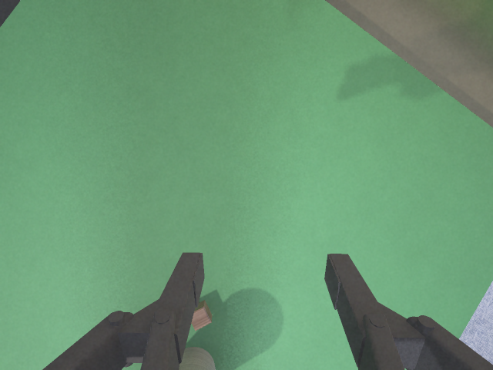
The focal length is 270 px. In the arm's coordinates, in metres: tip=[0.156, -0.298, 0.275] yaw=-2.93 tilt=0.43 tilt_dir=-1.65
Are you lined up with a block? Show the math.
Block: at (201, 316)
Spot straight below the gripper: (236, 217)
Offset right in the picture ≈ -0.040 m
Offset up in the picture ≈ -0.105 m
Picture right, in the arm's axes = (cos(yaw), sin(yaw)) = (cos(-2.93), sin(-2.93)) = (-0.978, -0.210)
Picture up, in the arm's axes = (-sin(yaw), cos(yaw)) = (0.210, -0.978)
Move = offset right × picture right + offset up × picture up = -0.040 × (-0.978, -0.210) + (-0.105) × (0.210, -0.978) = (0.017, 0.111) m
Target = tip + move = (0.156, -0.298) + (0.017, 0.111) = (0.173, -0.187) m
Length of the move = √(0.017² + 0.111²) = 0.112 m
Lined up (within 0.02 m)? 0.112 ≥ 0.02, so no
